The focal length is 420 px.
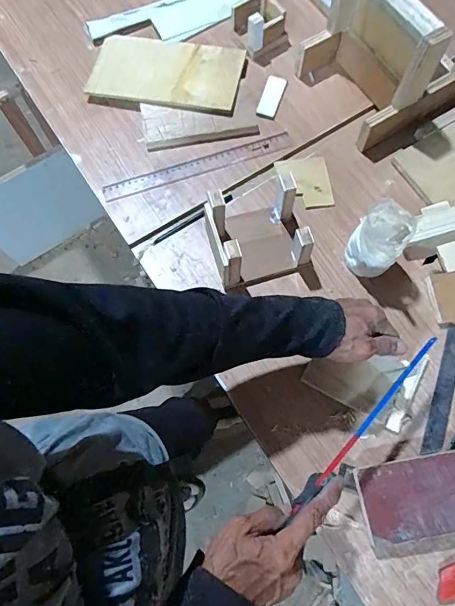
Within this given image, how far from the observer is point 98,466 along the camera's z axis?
1.403ft

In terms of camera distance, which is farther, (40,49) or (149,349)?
(40,49)

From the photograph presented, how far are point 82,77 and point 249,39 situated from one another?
11.18 inches

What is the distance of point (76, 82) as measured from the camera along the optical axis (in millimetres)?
719

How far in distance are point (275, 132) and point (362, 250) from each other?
0.25 meters

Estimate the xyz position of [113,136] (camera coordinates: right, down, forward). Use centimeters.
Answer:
(-17.9, -26.0, 68.3)

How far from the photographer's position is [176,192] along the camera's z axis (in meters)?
0.65

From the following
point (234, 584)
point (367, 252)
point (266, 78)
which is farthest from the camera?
point (266, 78)

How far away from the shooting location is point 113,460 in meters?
0.45

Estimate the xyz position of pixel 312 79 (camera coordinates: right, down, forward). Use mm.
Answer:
(143, -371, 731)

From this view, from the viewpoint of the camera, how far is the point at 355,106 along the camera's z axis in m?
0.70

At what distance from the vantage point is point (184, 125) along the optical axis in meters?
0.68

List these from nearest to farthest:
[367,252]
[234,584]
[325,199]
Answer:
[234,584] < [367,252] < [325,199]

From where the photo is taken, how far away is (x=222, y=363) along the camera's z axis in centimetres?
41.7

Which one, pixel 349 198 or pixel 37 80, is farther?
pixel 37 80

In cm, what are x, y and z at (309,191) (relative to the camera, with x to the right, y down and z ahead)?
(12.4, -16.5, 64.5)

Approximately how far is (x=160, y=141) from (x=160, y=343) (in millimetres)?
426

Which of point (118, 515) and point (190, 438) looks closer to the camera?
point (118, 515)

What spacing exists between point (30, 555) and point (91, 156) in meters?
0.57

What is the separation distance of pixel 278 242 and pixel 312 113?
0.24m

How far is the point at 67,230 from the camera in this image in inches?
57.10

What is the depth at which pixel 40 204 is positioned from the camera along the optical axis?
51.47 inches

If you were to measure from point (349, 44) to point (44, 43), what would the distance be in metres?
0.51
